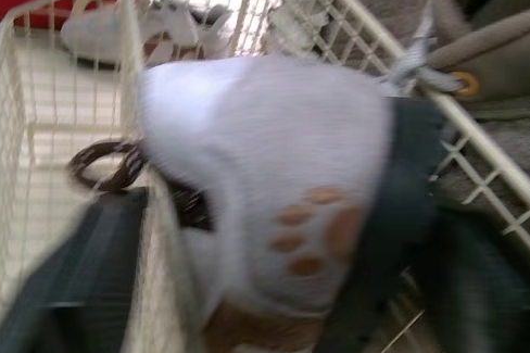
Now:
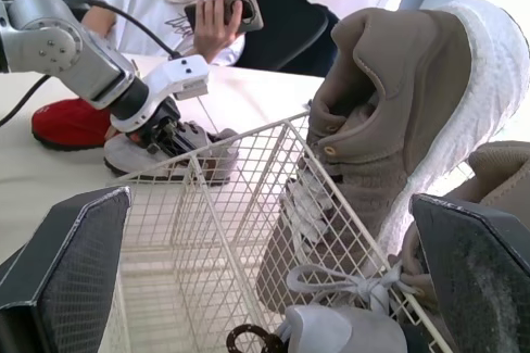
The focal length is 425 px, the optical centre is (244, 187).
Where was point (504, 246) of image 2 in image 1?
on the gripper
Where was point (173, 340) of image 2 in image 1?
hidden
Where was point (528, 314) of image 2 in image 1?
on the gripper
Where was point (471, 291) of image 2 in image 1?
on the gripper
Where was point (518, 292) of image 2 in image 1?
on the gripper
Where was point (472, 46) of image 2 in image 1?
out of view
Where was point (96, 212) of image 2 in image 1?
on the gripper
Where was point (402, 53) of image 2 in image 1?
out of view
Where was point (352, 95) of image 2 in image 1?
out of view
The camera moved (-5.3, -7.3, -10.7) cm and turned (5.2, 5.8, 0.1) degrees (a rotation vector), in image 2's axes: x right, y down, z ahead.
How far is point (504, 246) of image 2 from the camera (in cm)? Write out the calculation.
Match in image 1: it moves with the camera, so can't triangulate
Depth ≈ 7.1 cm
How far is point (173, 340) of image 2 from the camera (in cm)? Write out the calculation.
Match in image 1: hidden, so can't triangulate
Depth ≈ 35.8 cm
